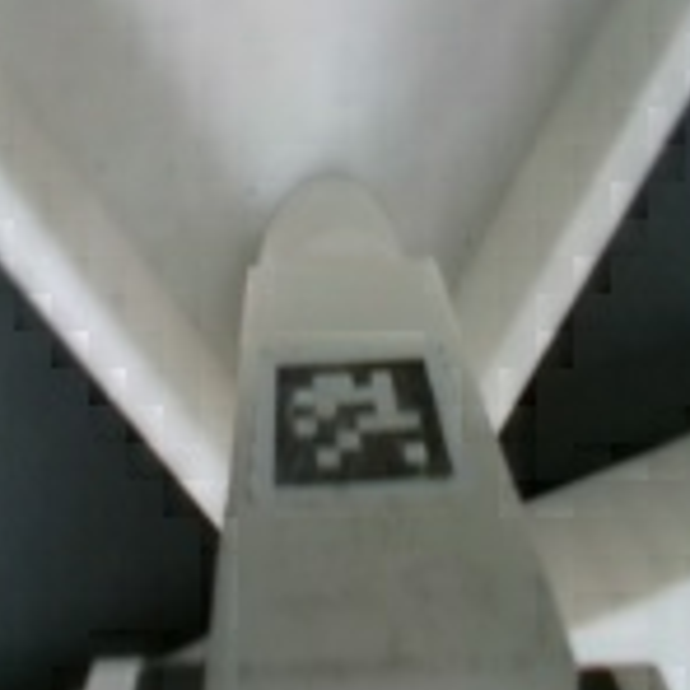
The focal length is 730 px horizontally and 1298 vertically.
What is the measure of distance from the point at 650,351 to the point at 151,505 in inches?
4.49

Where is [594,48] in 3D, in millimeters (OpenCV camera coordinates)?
(51, -34, 151)

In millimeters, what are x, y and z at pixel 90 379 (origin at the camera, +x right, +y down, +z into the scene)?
(-54, 4, 155)

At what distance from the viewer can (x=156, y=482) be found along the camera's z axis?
161 mm

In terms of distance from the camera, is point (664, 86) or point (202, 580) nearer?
point (664, 86)

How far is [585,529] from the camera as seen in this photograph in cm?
16.3

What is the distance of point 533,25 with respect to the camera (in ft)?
0.490

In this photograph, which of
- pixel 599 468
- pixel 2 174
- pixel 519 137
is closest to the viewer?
pixel 2 174

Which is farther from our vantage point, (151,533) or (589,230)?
(151,533)

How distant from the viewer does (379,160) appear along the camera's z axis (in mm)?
151

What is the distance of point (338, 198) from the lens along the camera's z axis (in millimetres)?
147

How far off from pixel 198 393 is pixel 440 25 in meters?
0.063

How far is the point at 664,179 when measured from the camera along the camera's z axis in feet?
0.533

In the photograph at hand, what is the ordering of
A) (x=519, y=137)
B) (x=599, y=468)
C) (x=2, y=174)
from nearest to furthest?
(x=2, y=174) < (x=519, y=137) < (x=599, y=468)

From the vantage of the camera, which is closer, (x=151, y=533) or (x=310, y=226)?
(x=310, y=226)

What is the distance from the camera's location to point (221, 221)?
0.149 m

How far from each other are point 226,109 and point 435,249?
0.153 feet

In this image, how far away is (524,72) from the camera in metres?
0.151

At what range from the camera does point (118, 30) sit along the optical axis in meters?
0.139

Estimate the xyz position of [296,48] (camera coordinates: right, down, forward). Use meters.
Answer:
(-0.010, -0.033, 0.144)

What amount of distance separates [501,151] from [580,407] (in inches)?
1.61

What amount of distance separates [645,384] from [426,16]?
72mm

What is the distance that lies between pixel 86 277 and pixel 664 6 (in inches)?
4.42
